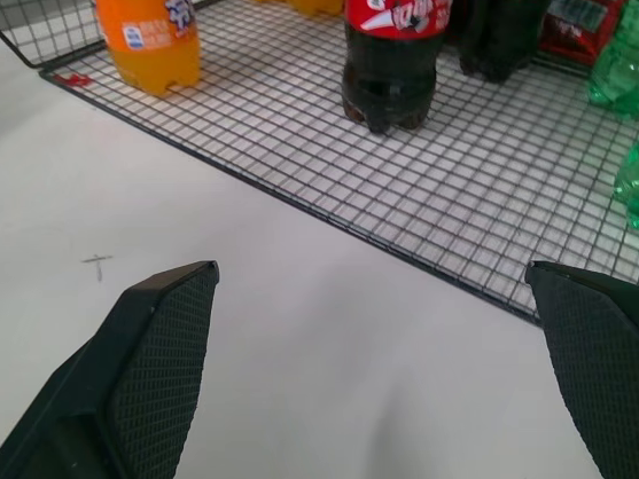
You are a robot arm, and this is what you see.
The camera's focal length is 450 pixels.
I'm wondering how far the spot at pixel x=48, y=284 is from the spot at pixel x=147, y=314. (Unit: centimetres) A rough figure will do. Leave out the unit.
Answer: 17
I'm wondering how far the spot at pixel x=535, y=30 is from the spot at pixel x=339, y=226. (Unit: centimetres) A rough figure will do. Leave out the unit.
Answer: 23
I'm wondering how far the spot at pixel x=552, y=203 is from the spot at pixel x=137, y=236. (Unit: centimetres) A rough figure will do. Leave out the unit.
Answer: 23
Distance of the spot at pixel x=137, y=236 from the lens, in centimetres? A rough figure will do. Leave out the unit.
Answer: 23
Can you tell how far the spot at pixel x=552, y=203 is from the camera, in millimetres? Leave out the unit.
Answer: 259
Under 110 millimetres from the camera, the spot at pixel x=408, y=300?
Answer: No
